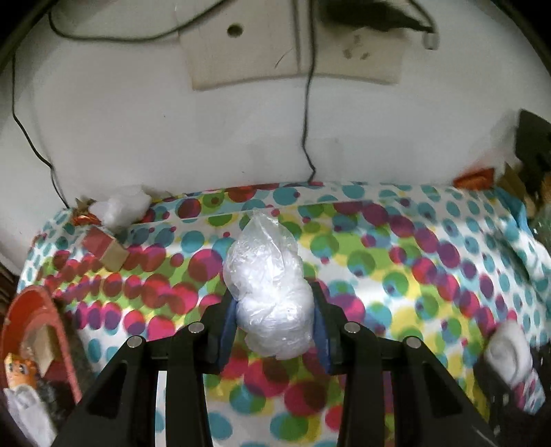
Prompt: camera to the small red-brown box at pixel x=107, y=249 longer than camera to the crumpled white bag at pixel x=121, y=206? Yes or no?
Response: No

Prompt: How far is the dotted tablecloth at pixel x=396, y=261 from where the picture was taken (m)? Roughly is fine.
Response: 0.15 meters

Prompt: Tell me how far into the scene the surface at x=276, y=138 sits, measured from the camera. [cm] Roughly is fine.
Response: 18 centimeters

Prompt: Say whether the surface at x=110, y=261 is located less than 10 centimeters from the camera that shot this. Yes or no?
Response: No

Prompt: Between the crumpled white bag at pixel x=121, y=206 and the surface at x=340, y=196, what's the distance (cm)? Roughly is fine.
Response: 23 centimeters

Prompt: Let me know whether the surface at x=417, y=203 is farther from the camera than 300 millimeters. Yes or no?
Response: No

